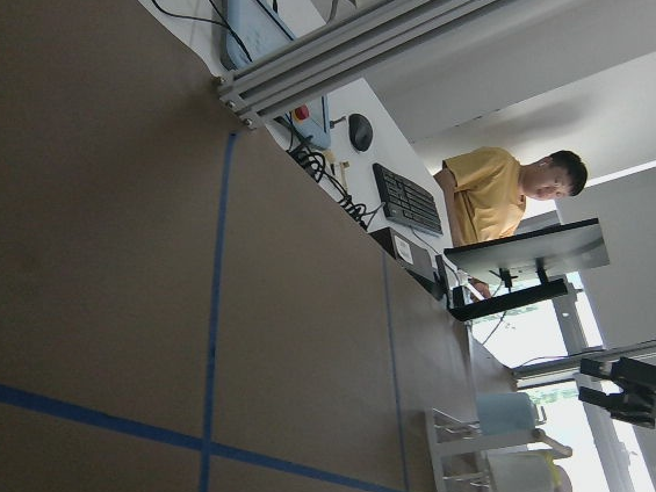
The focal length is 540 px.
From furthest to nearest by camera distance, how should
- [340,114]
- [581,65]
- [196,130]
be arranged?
1. [581,65]
2. [340,114]
3. [196,130]

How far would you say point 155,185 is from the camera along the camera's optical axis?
517 millimetres

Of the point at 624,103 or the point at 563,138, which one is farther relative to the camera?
the point at 563,138

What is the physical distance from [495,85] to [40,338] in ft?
7.403

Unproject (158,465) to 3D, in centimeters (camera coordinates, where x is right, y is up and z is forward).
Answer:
(-13.9, -18.1, 44.9)

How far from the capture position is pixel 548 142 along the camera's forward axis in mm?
2627

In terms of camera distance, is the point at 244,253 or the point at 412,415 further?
the point at 412,415

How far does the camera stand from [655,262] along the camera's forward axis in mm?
2564

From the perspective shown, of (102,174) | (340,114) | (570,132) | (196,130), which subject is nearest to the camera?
(102,174)

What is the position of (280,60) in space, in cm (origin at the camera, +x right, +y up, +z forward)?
(-5.3, 20.7, 60.4)

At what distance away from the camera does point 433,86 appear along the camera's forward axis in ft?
7.894

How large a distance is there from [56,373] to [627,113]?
2674mm

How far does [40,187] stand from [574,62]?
2289mm

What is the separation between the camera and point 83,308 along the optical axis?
0.410 meters

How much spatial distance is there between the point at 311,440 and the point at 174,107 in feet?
1.430

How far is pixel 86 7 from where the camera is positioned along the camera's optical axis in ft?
1.551

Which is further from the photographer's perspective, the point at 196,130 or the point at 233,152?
the point at 233,152

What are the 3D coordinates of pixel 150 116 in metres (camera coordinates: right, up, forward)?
(-0.174, 0.127, 0.532)

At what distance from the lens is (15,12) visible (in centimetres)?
40.1

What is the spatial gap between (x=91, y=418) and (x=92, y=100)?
0.848 feet

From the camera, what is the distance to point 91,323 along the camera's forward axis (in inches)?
16.32

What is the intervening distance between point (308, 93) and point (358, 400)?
1.549ft

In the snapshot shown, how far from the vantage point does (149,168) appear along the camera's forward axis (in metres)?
0.515
